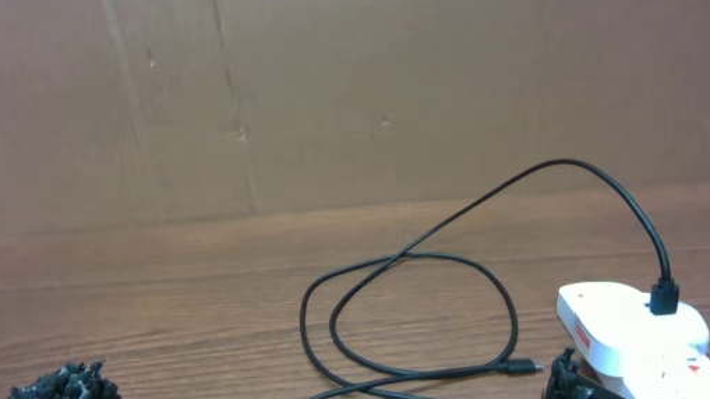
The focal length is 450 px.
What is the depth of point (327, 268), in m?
0.496
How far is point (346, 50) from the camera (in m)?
0.558
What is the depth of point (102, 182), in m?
0.658
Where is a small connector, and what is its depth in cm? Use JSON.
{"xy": [666, 289], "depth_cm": 27.3}
